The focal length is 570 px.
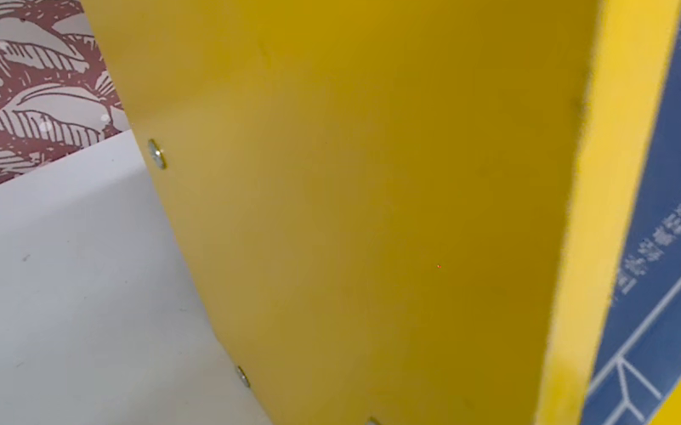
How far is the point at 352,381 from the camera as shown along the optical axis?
0.425ft

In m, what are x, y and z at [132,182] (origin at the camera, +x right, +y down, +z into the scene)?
(-0.139, -0.023, 0.433)

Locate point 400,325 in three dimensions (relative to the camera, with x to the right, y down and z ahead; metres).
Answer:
(0.010, 0.016, 0.091)

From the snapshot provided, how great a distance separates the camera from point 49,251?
0.396 metres

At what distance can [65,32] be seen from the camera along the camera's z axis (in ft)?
1.435

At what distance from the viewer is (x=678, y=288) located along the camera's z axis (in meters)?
0.111

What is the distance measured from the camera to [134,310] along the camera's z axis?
1.167ft

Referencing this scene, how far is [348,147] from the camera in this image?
7.8cm

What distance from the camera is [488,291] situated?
0.207 feet

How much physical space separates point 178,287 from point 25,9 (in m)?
0.214

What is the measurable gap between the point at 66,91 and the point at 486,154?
18.25 inches

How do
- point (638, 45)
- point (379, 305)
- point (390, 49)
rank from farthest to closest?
point (379, 305), point (390, 49), point (638, 45)

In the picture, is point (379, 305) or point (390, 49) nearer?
point (390, 49)

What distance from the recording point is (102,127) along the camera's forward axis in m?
0.482

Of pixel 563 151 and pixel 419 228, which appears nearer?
pixel 563 151

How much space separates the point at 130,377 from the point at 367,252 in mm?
270

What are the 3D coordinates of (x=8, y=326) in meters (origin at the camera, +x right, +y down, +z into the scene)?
(-0.175, 0.054, 0.361)

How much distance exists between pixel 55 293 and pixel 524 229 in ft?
1.204

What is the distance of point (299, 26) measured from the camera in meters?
0.074

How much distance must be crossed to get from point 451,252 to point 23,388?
32.3 centimetres

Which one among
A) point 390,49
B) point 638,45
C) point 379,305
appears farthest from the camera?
point 379,305

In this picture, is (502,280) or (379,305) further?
(379,305)
